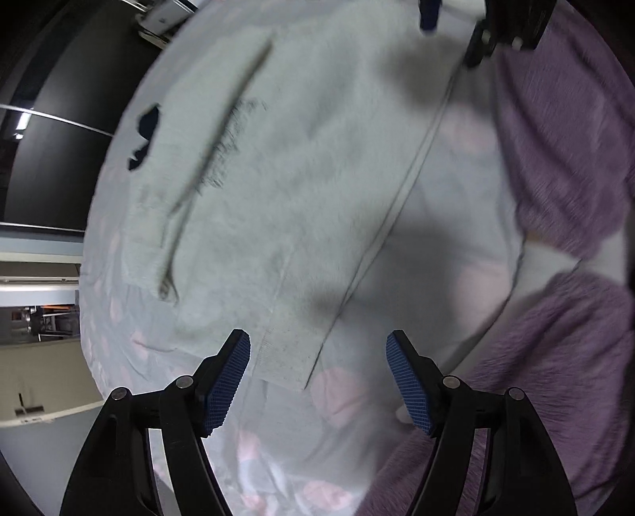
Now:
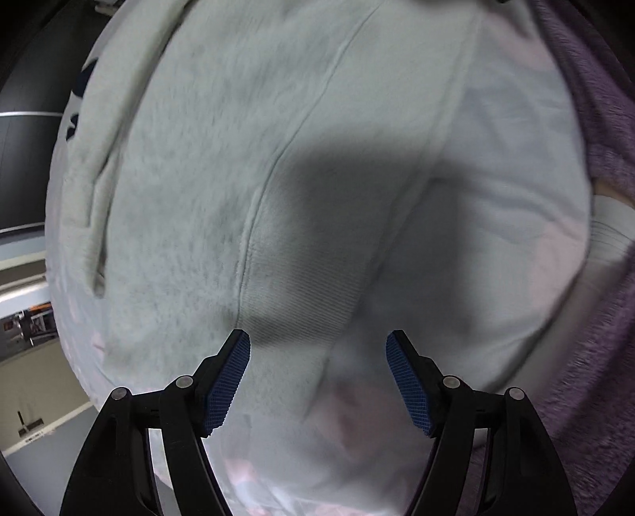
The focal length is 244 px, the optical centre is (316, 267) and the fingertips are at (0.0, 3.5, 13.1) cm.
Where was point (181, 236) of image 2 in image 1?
[250, 265]
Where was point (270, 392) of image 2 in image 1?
[285, 363]
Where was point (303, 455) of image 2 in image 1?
[300, 428]
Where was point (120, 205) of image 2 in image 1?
[207, 241]
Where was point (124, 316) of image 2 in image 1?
[198, 308]
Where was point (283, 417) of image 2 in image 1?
[290, 387]
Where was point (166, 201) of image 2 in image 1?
[240, 245]
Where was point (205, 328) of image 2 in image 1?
[252, 318]
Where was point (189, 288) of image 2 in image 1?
[247, 295]
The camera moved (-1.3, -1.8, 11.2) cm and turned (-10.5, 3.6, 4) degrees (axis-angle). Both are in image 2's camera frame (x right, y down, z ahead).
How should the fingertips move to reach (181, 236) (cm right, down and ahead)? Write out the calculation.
In image 1: (250, 265)
Lens distortion: too large to triangulate
Depth: about 13.9 cm
Right of the camera: about -8.7 cm
Down from the camera: about -1.9 cm
Offset = (right, down, depth) - fingertips = (-8.7, -1.9, 13.9) - (0.0, 3.5, 13.1) = (-8.7, -5.4, 0.8) cm
Would closing now pinch that exact spot? no
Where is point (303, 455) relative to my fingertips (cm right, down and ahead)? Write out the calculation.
In image 1: (300, 428)
Lens distortion: too large to triangulate
Depth: about 15.3 cm
Right of the camera: about -1.1 cm
Down from the camera: about 15.1 cm
Offset = (right, down, depth) - fingertips = (-1.1, 15.1, 15.3) - (0.0, 3.5, 13.1) = (-1.1, 11.6, 2.2) cm
Would closing now pinch that exact spot? no
